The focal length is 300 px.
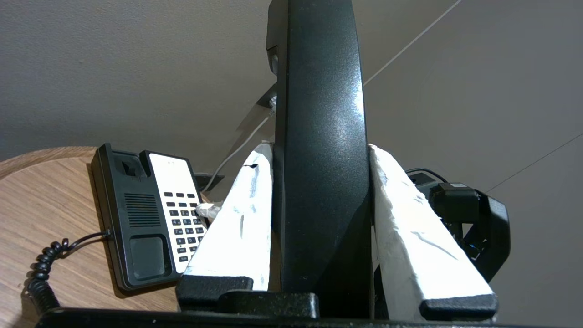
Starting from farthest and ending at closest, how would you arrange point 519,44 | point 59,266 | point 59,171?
point 519,44
point 59,171
point 59,266

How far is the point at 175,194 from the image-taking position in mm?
477

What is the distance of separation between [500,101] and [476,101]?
0.06 meters

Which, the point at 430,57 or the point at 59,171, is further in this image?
the point at 430,57

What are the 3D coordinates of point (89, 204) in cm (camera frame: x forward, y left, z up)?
(40.8, 28.4, -5.3)

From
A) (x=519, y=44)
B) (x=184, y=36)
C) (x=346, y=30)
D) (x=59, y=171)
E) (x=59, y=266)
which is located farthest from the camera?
(x=519, y=44)

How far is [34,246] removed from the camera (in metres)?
0.33

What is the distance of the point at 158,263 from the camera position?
1.347 feet

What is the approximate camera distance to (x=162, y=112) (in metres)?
0.59

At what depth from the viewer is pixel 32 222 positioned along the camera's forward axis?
34.7 cm

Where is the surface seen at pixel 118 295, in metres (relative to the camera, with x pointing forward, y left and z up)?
(0.370, 0.221, -0.163)

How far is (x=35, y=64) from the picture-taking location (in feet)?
1.27

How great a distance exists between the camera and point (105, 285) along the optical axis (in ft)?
1.21

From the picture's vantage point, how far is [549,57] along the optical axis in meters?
0.72

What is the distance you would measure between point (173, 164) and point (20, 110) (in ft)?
0.72

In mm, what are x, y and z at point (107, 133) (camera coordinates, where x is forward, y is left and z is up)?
(550, 347, 63)

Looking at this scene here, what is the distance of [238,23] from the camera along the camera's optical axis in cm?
52.5

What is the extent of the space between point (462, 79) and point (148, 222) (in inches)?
33.57

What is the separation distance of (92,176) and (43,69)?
0.16 m

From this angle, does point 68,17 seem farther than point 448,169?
No

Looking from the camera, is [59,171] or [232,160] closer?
[59,171]

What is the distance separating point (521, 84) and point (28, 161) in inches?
39.87

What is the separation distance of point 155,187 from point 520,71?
0.89 m
